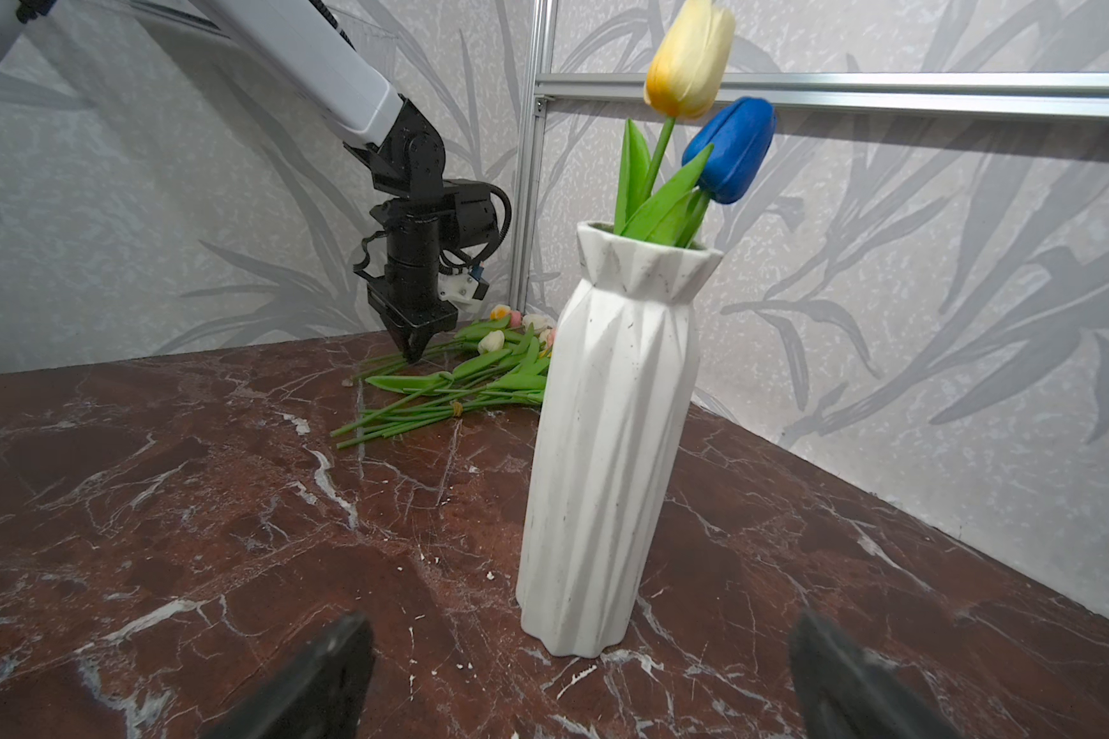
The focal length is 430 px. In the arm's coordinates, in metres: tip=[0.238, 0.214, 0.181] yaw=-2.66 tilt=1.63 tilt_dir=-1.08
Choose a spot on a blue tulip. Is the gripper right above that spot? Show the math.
Blue tulip: at (739, 131)
Spot straight below the gripper: below the picture
Error right in the picture: about 0.056 m
Error up in the picture: about 0.147 m
Picture right, in the arm's axes = (cos(yaw), sin(yaw)) = (cos(-2.66), sin(-2.66)) = (-0.886, -0.463)
Picture up, in the arm's axes = (-sin(yaw), cos(yaw)) = (0.463, -0.886)
Move = error right * picture right + error up * picture up = 0.056 * (-0.886, -0.463) + 0.147 * (0.463, -0.886) = (0.018, -0.156) m
New position = tip + move = (0.238, 0.214) + (0.018, -0.156) = (0.256, 0.058) m
Length of the move = sqrt(0.018^2 + (-0.156)^2) = 0.157 m
Lined up (within 0.02 m)? 0.157 >= 0.02, so no
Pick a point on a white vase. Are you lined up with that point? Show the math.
White vase: at (623, 368)
Spot straight below the gripper: below the picture
Error right in the picture: about 0.022 m
Error up in the picture: about 0.120 m
Picture right, in the arm's axes = (cos(yaw), sin(yaw)) = (cos(-2.66), sin(-2.66)) = (-0.886, -0.463)
Picture up, in the arm's axes = (-sin(yaw), cos(yaw)) = (0.463, -0.886)
Move = error right * picture right + error up * picture up = 0.022 * (-0.886, -0.463) + 0.120 * (0.463, -0.886) = (0.036, -0.117) m
New position = tip + move = (0.238, 0.214) + (0.036, -0.117) = (0.274, 0.097) m
Length of the move = sqrt(0.036^2 + (-0.117)^2) = 0.122 m
Lined up (within 0.02 m)? 0.122 >= 0.02, so no
